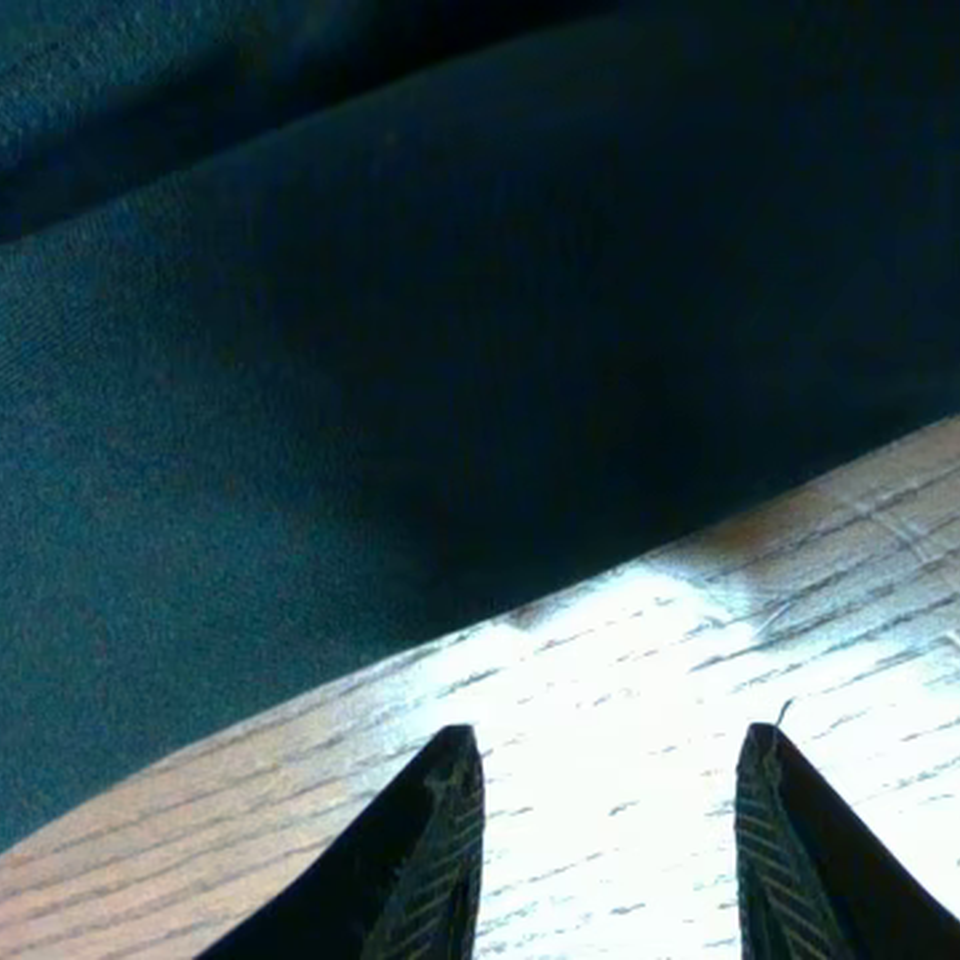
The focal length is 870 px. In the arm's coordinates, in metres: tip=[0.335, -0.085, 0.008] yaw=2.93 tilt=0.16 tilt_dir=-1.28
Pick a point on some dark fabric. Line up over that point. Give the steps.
Dark fabric: at (318, 308)
Spot straight below the gripper: (622, 694)
Error right in the picture: about -0.035 m
Error up in the picture: about 0.051 m
Picture right, in the arm's axes = (cos(yaw), sin(yaw)) = (cos(2.93), sin(2.93)) = (-0.978, 0.210)
Picture up, in the arm's axes = (-sin(yaw), cos(yaw)) = (-0.210, -0.978)
Move = error right * picture right + error up * picture up = -0.035 * (-0.978, 0.210) + 0.051 * (-0.210, -0.978) = (0.024, -0.057) m
Goal = tip + move = (0.335, -0.085) + (0.024, -0.057) = (0.359, -0.142) m
Length of the move = sqrt(0.024^2 + (-0.057)^2) = 0.062 m
Lined up already (within 0.02 m)? 0.062 >= 0.02, so no
